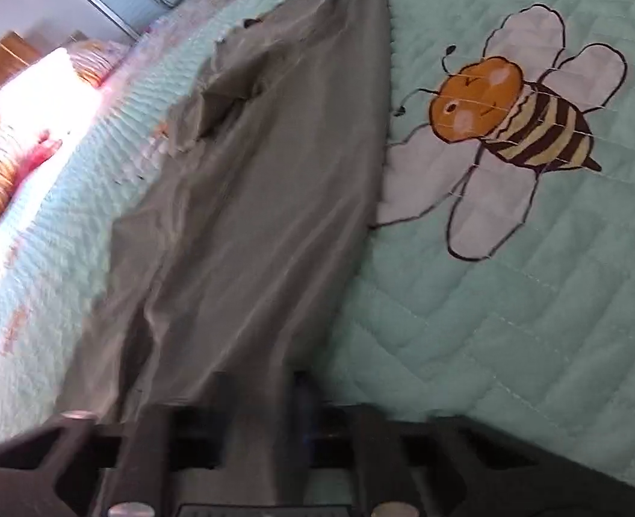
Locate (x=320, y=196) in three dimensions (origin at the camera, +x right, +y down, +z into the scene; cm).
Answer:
(0.1, -2.7, 19.3)

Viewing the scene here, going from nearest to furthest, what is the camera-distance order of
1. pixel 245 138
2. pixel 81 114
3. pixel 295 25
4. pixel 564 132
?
pixel 564 132, pixel 245 138, pixel 295 25, pixel 81 114

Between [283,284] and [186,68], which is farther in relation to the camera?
[186,68]

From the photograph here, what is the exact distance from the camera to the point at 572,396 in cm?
10.0

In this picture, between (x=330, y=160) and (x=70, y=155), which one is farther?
(x=70, y=155)

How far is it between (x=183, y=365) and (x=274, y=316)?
0.129ft

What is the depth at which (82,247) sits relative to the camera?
0.43 meters

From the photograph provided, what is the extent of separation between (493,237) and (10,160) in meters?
1.40

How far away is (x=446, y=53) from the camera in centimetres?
21.7

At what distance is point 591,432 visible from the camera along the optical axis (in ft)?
0.30

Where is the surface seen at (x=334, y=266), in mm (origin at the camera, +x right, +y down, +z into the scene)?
(6, 3, 165)

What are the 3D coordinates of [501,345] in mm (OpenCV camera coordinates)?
(54, 24, 121)

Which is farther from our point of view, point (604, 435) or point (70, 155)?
point (70, 155)

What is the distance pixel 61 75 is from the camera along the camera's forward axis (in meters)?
1.31

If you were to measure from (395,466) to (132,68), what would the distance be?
1337 mm

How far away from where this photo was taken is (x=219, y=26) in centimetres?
64.1

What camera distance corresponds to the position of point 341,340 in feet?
0.51

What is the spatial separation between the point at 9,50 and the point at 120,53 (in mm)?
638

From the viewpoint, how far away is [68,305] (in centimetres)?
36.5

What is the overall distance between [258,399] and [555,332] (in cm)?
9.0

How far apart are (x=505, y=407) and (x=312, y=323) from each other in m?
0.07

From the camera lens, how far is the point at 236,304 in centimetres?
16.8

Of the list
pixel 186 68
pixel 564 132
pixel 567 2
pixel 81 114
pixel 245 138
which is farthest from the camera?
pixel 81 114
